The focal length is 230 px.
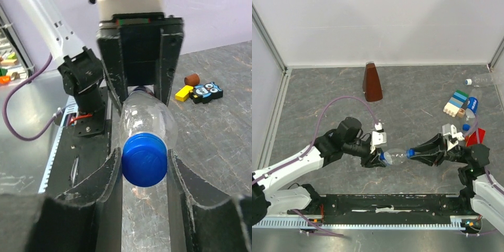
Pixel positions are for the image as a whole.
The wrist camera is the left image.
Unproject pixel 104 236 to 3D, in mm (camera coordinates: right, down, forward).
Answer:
(-6, 31, 64)

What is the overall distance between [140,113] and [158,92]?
6.9 cm

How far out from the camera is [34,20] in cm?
46.0

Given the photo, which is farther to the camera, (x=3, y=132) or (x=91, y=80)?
(x=3, y=132)

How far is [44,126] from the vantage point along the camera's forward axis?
586 mm

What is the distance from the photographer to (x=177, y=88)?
0.584 meters

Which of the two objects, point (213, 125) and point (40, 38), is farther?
point (40, 38)

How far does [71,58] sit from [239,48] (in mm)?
513

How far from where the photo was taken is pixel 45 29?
45.7 centimetres

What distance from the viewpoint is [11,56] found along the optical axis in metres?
0.991

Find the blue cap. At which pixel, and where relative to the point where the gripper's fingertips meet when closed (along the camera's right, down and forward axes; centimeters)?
(144, 159), offset (-0.2, 0.3, -1.4)

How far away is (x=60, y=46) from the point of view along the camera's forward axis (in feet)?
1.523

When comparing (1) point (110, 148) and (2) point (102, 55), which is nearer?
(2) point (102, 55)

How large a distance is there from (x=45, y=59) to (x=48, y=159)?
462 millimetres

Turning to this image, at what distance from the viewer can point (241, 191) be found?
32.8 cm

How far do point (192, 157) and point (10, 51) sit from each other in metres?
1.018

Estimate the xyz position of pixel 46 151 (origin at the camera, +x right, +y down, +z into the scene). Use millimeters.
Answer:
(-169, 55, 510)

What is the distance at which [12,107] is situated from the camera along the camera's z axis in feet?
2.294
